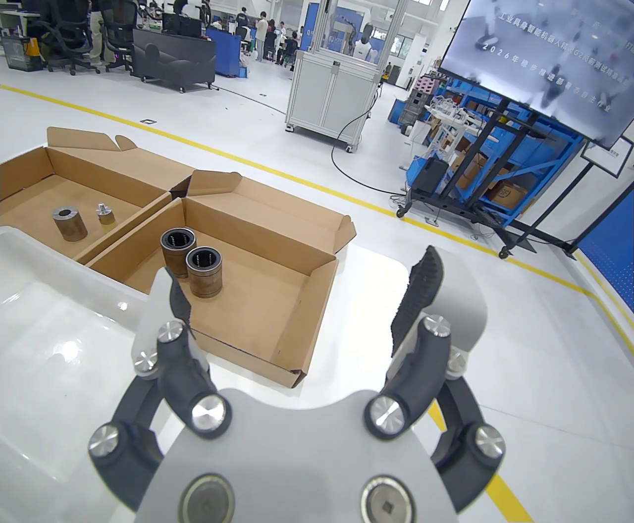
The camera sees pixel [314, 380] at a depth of 34.2 centimetres.
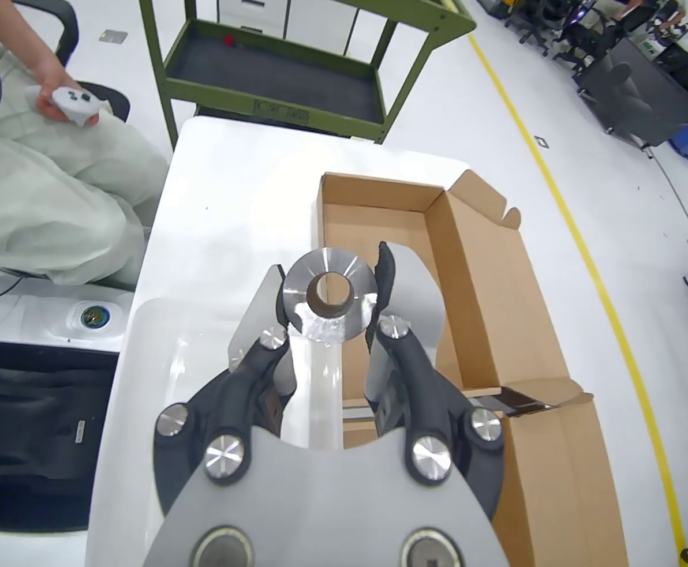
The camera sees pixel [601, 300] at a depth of 145.5 centimetres.
